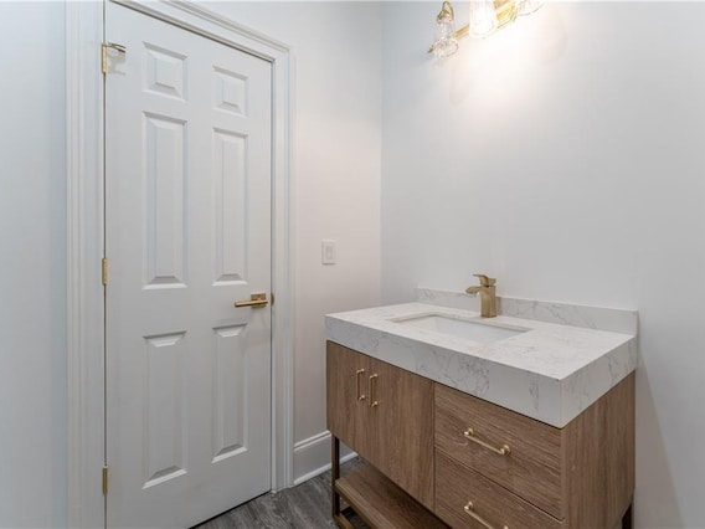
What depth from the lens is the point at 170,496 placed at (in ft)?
4.54

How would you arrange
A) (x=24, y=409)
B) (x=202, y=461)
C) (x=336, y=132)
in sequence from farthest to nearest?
1. (x=336, y=132)
2. (x=202, y=461)
3. (x=24, y=409)

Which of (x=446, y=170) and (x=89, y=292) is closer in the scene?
(x=89, y=292)

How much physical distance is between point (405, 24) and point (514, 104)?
0.86 m

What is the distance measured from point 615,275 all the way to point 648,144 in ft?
1.30

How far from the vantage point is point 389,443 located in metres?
1.13

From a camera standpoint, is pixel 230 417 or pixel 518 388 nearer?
pixel 518 388

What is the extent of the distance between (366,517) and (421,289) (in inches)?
37.2

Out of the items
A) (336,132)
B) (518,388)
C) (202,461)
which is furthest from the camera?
(336,132)

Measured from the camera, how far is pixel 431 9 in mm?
1644

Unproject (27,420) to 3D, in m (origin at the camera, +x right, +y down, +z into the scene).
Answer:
(-1.02, 0.49, 1.16)

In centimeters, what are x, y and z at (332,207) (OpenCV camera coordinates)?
(-10, -29, 179)

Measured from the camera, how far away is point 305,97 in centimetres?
169

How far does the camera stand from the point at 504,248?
4.49 feet

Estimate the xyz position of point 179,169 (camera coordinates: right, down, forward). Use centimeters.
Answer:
(-67, -37, 139)

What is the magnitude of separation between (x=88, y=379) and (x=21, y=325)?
253 mm

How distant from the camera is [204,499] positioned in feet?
4.77

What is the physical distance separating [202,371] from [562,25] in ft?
6.09

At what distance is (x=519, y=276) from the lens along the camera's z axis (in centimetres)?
132

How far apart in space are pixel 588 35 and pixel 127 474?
2192 millimetres

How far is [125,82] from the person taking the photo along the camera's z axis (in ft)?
4.16

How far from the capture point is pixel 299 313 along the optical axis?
1.71m
